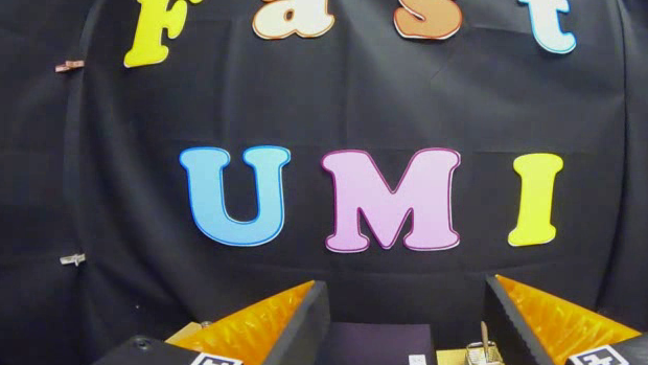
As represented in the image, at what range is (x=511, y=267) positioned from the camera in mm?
816

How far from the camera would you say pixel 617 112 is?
2.285 feet

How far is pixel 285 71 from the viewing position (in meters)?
0.842

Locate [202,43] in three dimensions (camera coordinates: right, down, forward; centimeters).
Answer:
(-38.4, -43.9, 86.8)

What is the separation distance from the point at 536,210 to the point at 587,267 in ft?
1.050

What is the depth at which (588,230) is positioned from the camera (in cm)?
76.3

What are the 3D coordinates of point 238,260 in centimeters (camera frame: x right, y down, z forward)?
(-25.9, 26.7, 95.0)

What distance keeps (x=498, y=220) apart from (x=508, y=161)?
0.184 metres

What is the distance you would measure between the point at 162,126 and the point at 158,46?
11.29 inches

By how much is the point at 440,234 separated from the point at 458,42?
1.927ft

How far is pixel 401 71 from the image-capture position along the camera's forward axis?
2.571 feet

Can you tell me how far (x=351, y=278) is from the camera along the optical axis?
89.7 centimetres

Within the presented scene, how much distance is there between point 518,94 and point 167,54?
1.038 metres

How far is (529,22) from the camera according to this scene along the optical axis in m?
0.708

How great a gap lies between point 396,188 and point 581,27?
799 millimetres

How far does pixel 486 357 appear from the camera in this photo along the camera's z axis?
66.0cm

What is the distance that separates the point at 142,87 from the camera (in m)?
0.919

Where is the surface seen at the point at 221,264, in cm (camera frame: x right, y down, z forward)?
(-32.2, 28.7, 96.4)
